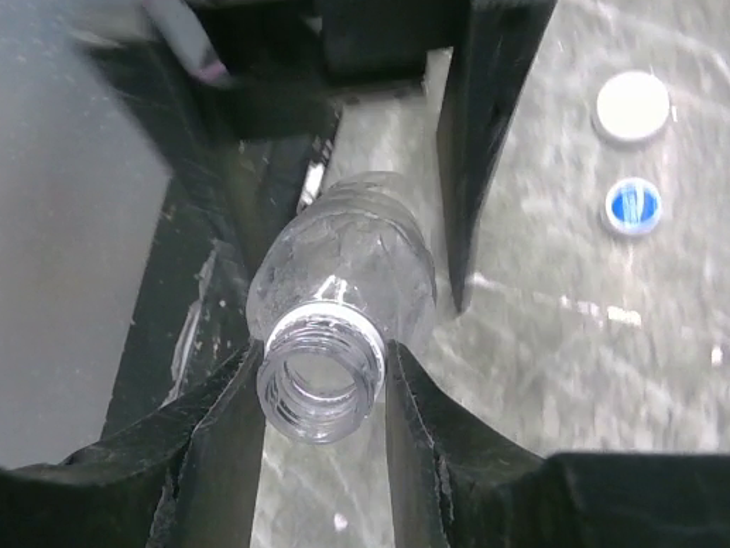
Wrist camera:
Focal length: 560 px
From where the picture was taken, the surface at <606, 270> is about 333mm away.
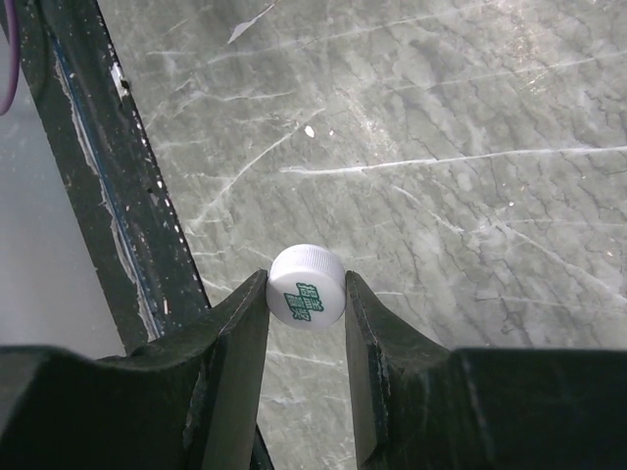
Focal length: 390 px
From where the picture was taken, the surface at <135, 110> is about 311mm away.
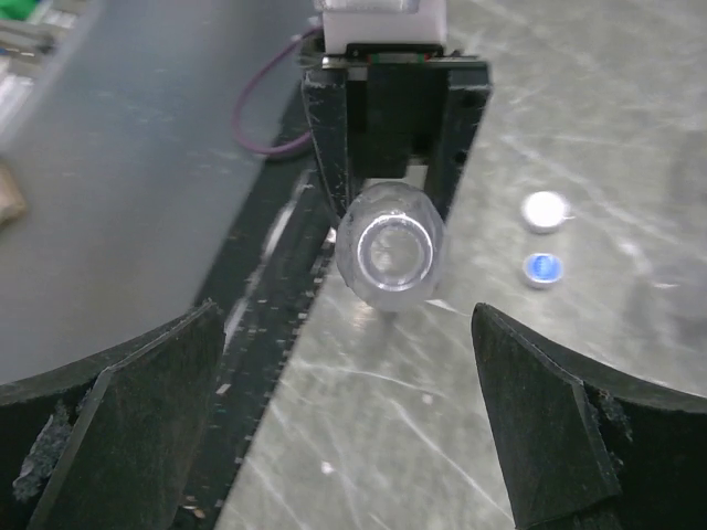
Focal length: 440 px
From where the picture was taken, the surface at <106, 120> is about 548mm away.
